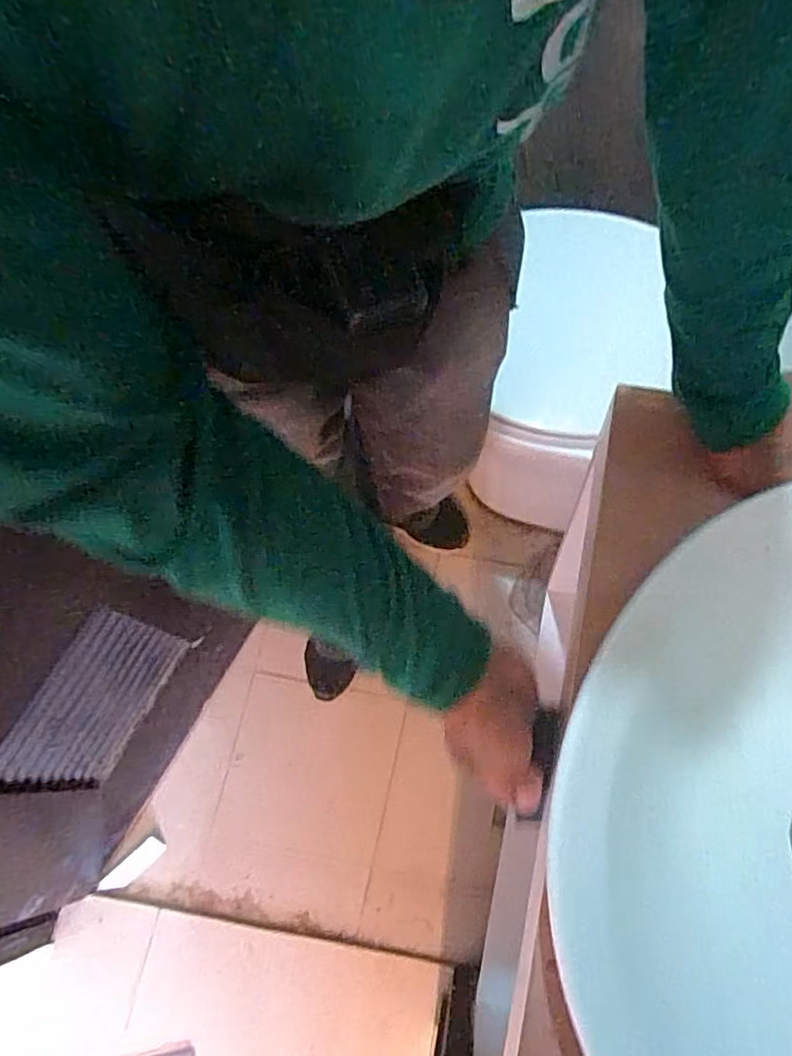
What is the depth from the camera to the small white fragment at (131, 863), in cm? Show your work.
Opposite edges: (101, 893), (163, 838)
Real size parallel to the image plane ≈ 14.6 cm
Apparent size = √((163 − 101)² + (893 − 838)²) = 83 px
Focal length ≈ 620 px
Depth = focal length × real size ÷ apparent size = 620 × 14.6 ÷ 83 = 109.1 cm
